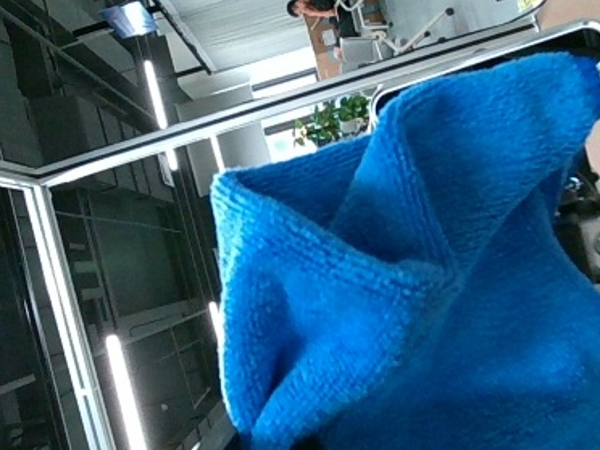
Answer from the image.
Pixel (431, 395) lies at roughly 0.144 metres from the camera.
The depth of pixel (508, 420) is 0.143 metres.
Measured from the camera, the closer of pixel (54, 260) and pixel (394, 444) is pixel (394, 444).
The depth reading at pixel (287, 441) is 0.126 metres.
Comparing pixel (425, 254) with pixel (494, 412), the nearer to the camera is pixel (425, 254).
